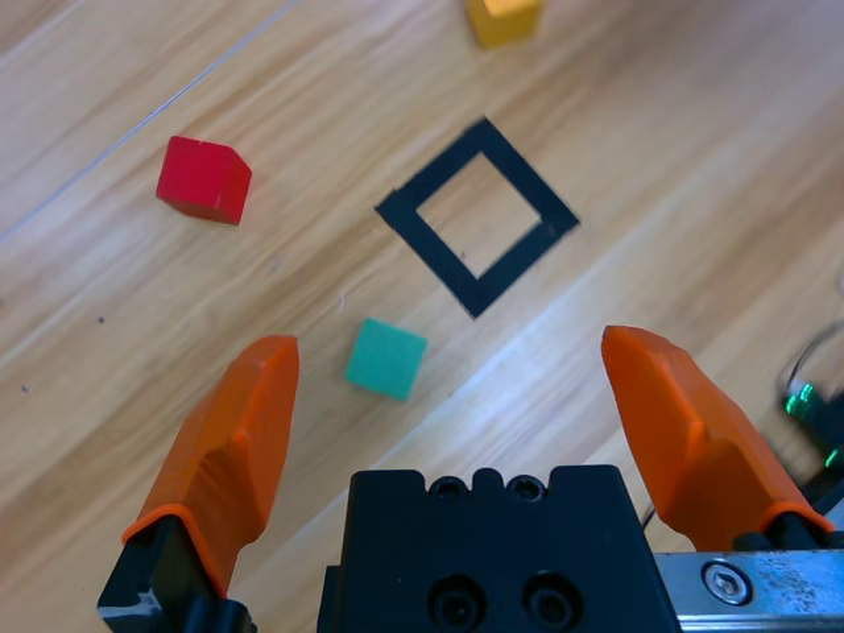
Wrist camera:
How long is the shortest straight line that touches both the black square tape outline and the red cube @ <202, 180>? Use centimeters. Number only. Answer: 8.4
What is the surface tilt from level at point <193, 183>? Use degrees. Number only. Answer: 1
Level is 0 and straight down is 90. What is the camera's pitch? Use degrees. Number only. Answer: 84
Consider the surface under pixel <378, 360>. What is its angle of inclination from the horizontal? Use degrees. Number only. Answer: 2
